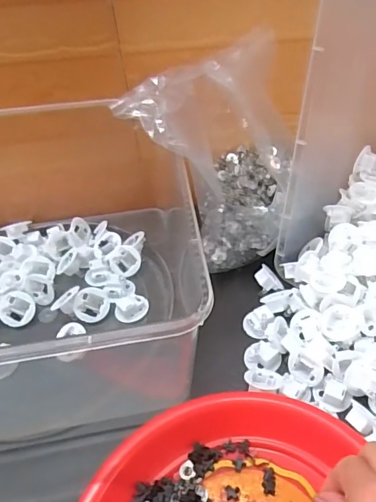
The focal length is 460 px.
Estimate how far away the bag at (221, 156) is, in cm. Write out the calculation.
Opposite edges: (180, 66), (264, 256)
Physical span ≈ 20.9 cm
Span in the image = √((264 − 180)² + (256 − 66)²) = 208 px
Depth = focal length × physical span ÷ span in the image = 460 × 20.9 ÷ 208 = 46.2 cm
